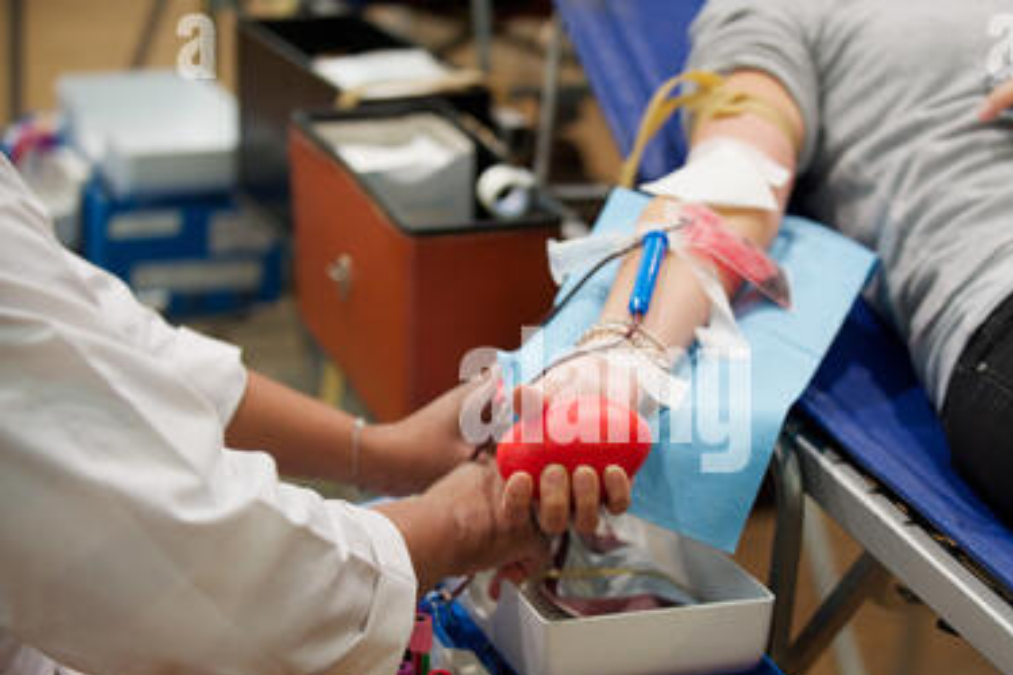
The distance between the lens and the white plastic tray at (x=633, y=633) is 4 ft.
